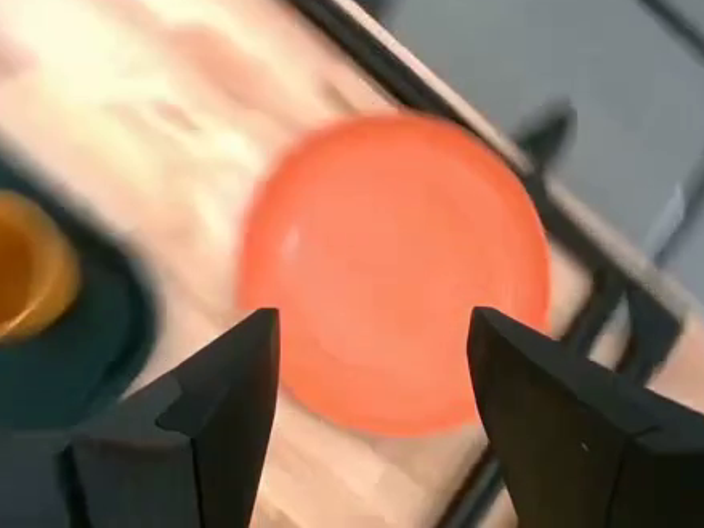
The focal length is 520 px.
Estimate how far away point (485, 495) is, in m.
0.417
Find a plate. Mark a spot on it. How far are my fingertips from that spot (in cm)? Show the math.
Where the fingertips would meet: pixel (375, 328), depth ~ 10.9 cm
Plate: pixel (368, 358), depth ~ 41.7 cm
Ahead = object depth - fingertip depth = 41.7 - 10.9 = 30.8 cm
Right of the fingertips ~ 2.4 cm
Down from the fingertips ~ 7.7 cm
Straight-line distance = sqrt(ahead**2 + right**2 + down**2) = sqrt(30.8**2 + 2.4**2 + 7.7**2) = 31.8 cm
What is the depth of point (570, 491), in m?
0.069
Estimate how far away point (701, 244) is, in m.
1.660
